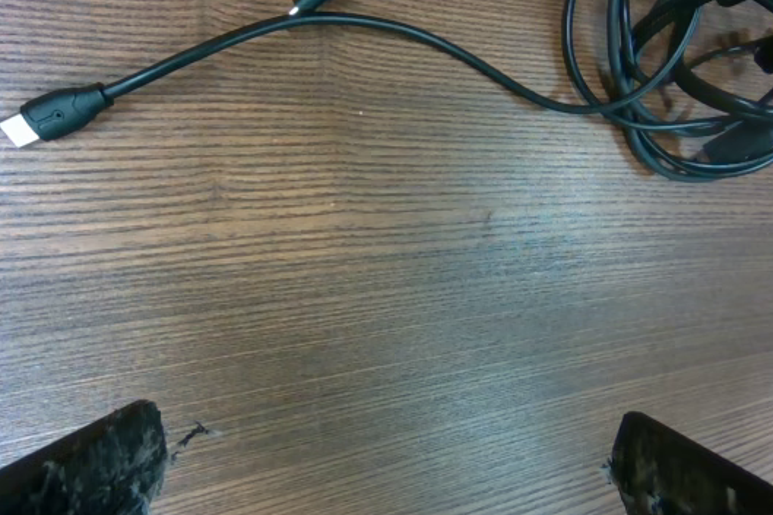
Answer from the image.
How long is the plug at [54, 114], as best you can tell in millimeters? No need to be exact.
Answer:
Probably 29 mm.
